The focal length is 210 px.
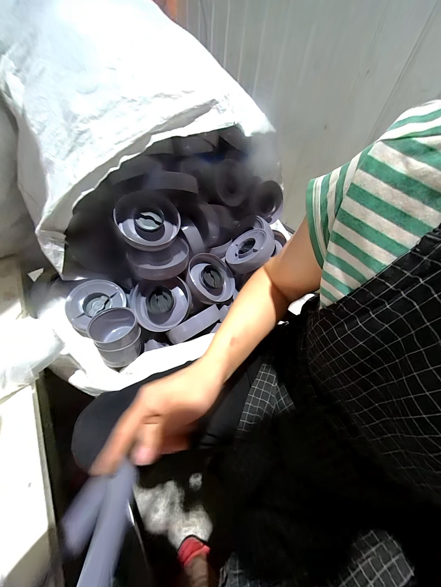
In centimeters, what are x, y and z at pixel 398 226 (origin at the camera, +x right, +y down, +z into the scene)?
(14.4, -5.4, 17.0)

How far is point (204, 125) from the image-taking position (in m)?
0.452

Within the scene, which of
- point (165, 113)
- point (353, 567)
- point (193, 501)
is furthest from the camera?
point (193, 501)

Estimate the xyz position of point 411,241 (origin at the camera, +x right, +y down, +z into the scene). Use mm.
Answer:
(152, -42, 168)

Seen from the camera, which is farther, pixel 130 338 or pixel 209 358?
pixel 130 338

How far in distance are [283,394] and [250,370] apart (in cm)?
7.3

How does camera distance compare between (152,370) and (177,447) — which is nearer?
(177,447)

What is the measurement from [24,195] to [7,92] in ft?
0.778

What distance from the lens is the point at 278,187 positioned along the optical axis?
31.69 inches

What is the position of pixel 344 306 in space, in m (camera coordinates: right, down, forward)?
(0.129, 0.014, 0.218)

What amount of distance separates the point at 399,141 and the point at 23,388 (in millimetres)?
617

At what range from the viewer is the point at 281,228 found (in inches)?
38.01

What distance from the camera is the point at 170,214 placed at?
1.898 ft

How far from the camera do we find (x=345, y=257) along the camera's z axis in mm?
205

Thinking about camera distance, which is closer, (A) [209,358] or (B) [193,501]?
(A) [209,358]

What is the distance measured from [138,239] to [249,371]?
1.424 ft

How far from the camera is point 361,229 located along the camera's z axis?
0.185 metres

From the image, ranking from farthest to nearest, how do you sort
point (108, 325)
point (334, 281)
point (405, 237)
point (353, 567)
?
point (108, 325)
point (353, 567)
point (334, 281)
point (405, 237)

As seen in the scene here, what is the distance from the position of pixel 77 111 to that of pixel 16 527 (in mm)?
720

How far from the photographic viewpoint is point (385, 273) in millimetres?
181

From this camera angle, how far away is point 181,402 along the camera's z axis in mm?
230

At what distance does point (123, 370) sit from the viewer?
559 mm

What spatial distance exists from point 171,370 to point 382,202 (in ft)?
1.372
